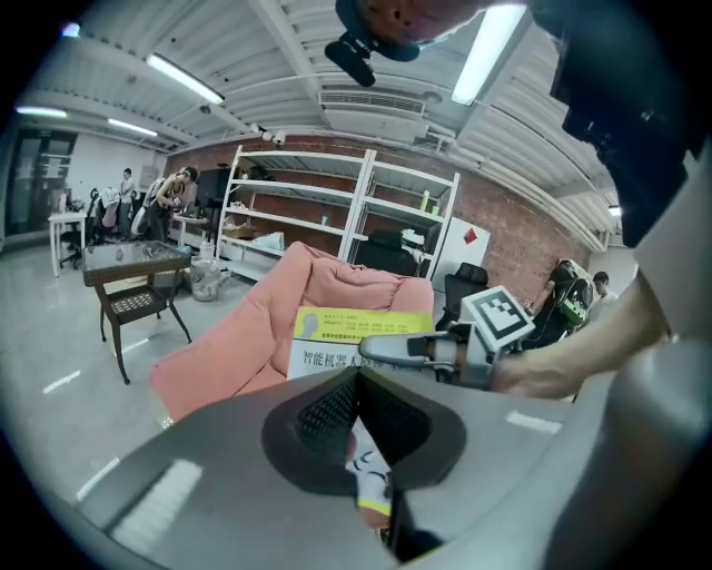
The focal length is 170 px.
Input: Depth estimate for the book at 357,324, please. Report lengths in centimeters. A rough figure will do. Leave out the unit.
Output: 20
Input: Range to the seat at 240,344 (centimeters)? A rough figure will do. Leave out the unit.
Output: 43
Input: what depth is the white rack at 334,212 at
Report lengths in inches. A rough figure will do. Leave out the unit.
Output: 94
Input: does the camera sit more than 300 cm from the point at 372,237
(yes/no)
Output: no
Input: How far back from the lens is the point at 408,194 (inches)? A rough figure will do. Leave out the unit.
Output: 86
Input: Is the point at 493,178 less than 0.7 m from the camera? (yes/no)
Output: no
